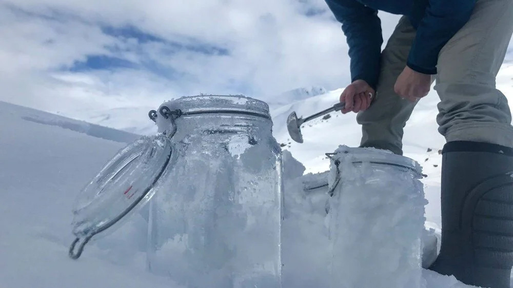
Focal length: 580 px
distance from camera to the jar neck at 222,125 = 629 millimeters
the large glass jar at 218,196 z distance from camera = 603 millimeters
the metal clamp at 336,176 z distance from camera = 690 millimeters
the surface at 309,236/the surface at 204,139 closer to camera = the surface at 204,139
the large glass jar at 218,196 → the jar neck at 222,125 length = 79 millimeters
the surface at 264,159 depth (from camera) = 639 millimeters
